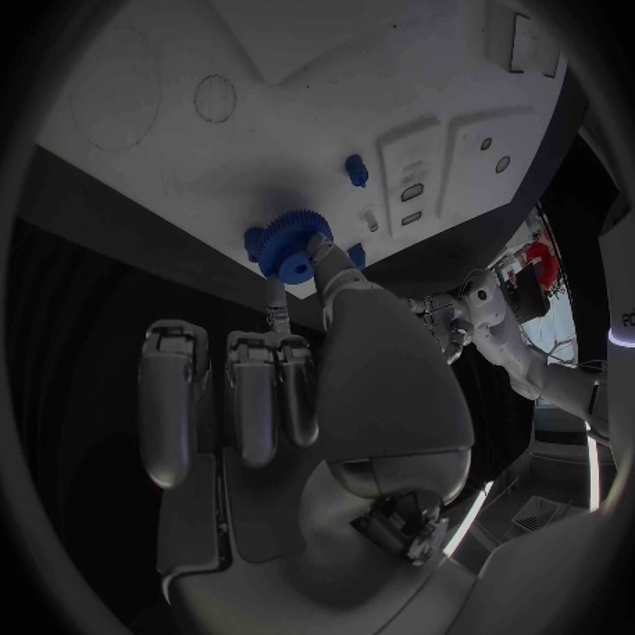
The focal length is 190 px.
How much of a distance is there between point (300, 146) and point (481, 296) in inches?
13.16

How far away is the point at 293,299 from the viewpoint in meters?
0.316

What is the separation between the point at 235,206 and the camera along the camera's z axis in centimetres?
12.7

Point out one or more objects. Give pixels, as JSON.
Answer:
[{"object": "gear", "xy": [288, 248]}, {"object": "board", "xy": [267, 104]}]

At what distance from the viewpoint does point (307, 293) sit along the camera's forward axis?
0.301m

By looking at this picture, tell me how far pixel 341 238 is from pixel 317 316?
0.236 m

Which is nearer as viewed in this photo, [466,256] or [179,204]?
[179,204]

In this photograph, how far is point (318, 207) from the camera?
0.504 feet

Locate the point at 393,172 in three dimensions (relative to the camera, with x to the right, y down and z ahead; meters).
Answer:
(0.062, -0.094, 0.127)

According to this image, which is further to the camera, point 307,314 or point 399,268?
point 307,314

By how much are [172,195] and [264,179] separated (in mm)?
68

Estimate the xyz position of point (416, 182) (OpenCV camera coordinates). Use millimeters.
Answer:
(89, -98, 138)

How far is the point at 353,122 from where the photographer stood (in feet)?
0.307

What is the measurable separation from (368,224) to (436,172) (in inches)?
3.12

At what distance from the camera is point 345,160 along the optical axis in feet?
0.387

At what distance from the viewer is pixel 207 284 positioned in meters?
0.206

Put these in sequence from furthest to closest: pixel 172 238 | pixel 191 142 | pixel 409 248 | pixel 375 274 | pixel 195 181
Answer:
1. pixel 375 274
2. pixel 409 248
3. pixel 172 238
4. pixel 195 181
5. pixel 191 142

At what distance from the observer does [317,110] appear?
8.4 centimetres
